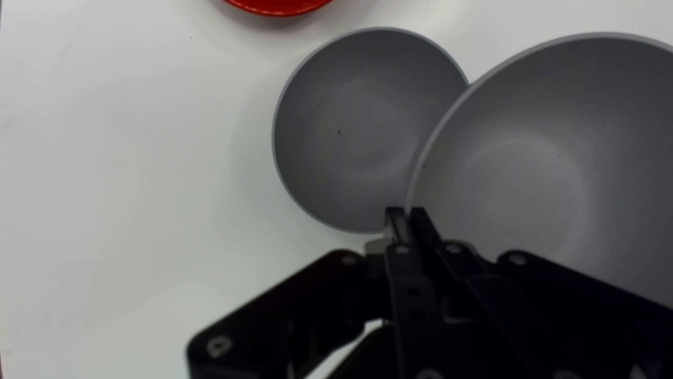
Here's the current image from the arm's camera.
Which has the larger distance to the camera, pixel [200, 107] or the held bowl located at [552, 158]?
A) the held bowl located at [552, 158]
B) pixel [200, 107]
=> B
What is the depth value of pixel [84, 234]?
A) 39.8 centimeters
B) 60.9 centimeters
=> A
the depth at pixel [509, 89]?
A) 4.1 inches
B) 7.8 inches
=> B
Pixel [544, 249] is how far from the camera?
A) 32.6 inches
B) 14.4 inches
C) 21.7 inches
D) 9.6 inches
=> D
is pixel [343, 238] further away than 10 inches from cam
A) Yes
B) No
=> A
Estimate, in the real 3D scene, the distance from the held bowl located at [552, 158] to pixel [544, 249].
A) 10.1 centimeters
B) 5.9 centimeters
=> B
